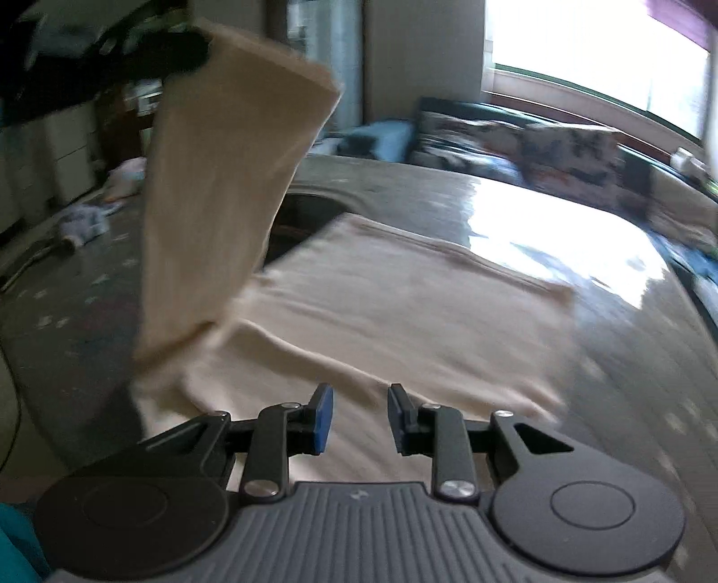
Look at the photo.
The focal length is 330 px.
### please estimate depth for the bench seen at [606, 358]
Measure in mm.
About 232 millimetres.

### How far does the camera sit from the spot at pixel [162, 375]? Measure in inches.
About 8.2 inches.

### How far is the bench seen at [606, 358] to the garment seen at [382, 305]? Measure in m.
About 0.208 metres.

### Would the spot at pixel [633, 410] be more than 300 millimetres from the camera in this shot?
No.

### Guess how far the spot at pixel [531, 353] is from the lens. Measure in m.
About 0.232 metres.

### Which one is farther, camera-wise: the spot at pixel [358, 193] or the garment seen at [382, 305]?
The spot at pixel [358, 193].

